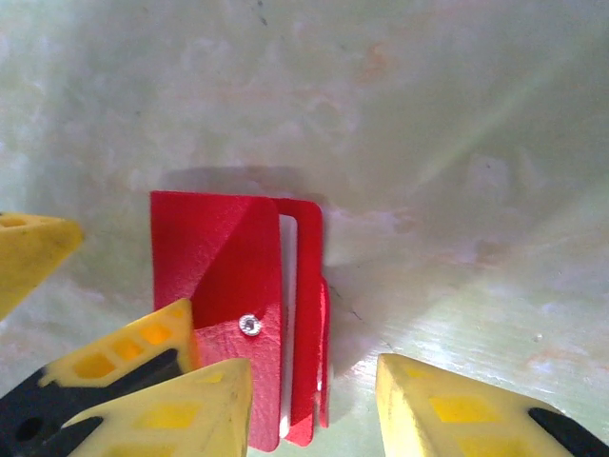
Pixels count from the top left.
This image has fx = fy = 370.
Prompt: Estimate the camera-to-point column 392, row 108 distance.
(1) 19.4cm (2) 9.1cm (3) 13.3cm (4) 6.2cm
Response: 3

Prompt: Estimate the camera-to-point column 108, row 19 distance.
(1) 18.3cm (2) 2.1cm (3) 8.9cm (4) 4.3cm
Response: 1

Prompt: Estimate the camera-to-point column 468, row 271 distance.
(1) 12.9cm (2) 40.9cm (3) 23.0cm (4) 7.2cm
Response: 1

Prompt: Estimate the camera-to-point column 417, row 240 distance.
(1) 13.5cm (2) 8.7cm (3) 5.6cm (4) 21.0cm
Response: 1

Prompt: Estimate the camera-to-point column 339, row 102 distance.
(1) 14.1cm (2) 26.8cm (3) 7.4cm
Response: 1

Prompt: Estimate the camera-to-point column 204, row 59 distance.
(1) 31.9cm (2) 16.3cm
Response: 2

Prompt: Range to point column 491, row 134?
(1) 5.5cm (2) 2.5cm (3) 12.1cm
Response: 3

